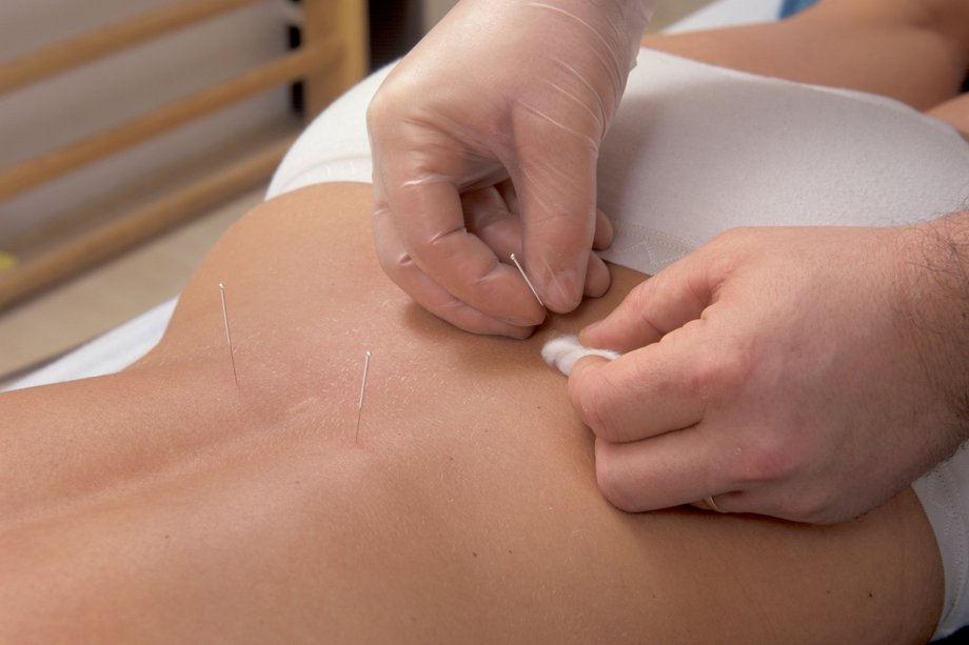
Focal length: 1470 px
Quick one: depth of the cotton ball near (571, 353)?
Maybe 487 millimeters.
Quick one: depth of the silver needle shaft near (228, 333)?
Maybe 489 millimeters.
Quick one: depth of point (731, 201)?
Maybe 512 millimeters.
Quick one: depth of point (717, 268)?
Maybe 464 millimeters.
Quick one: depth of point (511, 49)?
Maybe 500 millimeters.
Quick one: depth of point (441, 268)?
Maybe 493 millimeters.
